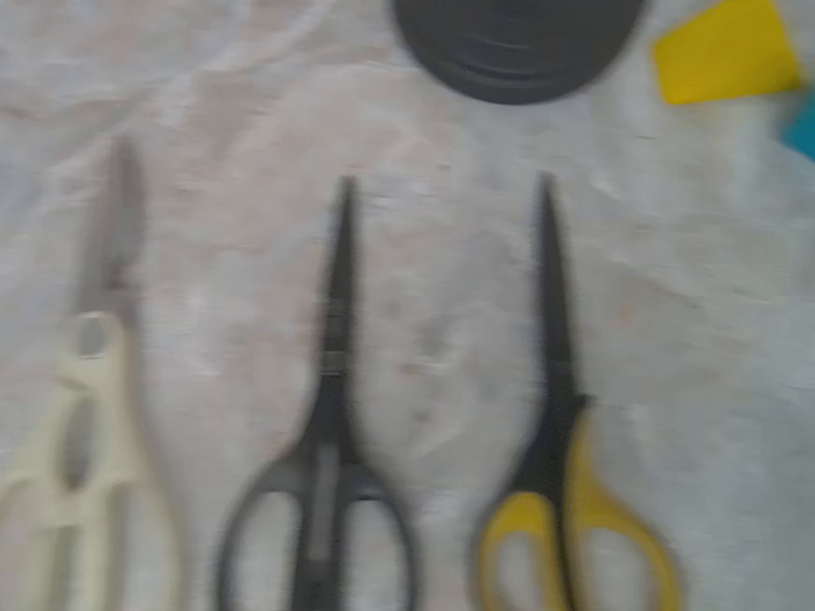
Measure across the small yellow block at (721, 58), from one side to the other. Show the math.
Physical span ≈ 3.7 cm
Edge pixels: (701, 12), (739, 98)
Span in the image = sqrt((739 - 701)^2 + (98 - 12)^2) = 94 px
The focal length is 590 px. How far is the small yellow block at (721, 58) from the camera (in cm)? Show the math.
Distance from the camera = focal length * physical span / span in the image = 590 * 3.7 / 94 = 23.2 cm
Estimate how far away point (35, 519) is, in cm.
23.0
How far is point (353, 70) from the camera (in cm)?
27.1
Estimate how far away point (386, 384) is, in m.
0.23
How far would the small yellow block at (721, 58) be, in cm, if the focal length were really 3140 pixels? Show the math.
Distance from the camera = focal length * physical span / span in the image = 3140 * 3.7 / 94 = 123.6 cm
